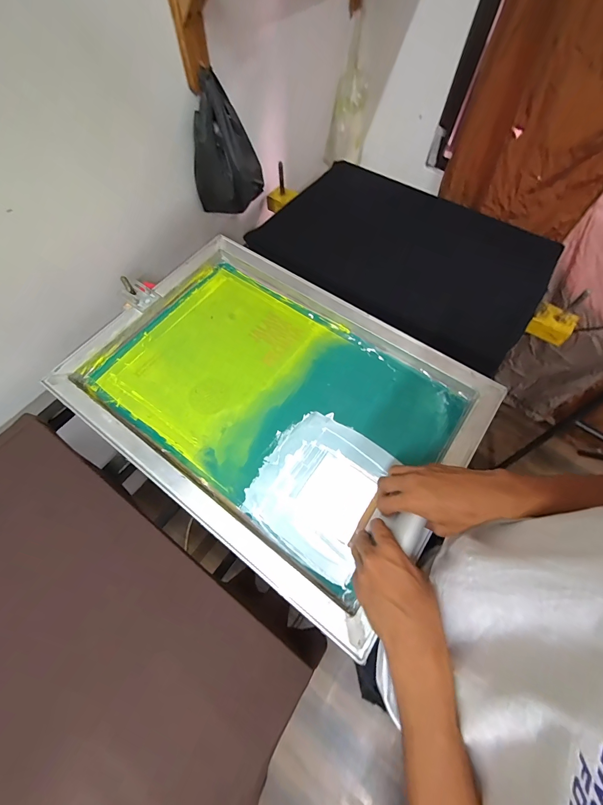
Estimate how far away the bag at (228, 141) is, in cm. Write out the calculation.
Opposite edges: (210, 67), (231, 214)
Actual size ≈ 32.0 cm
Size in the image = √((231 − 210)² + (214 − 67)²) = 148 px
Focal length ≈ 330 px
Depth = focal length × actual size / size in the image = 330 × 32.0 / 148 = 71.4 cm
